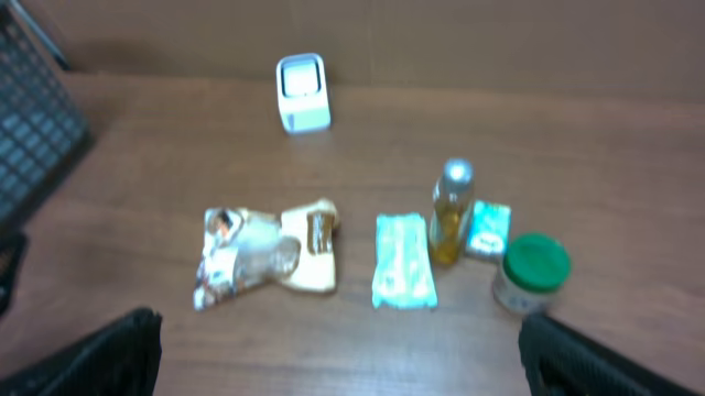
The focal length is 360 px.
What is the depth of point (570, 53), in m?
0.601
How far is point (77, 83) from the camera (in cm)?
89.4
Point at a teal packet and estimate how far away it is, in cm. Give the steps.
Location: (402, 282)
Opposite edges: (404, 215), (404, 308)
Size in the image = 308 - 215 = 93 px
Real size ≈ 12.6 cm
Depth = focal length × real size / size in the image = 360 × 12.6 / 93 = 48.8 cm
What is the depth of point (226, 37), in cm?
75.6
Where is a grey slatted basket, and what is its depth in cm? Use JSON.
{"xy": [45, 138], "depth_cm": 61.8}
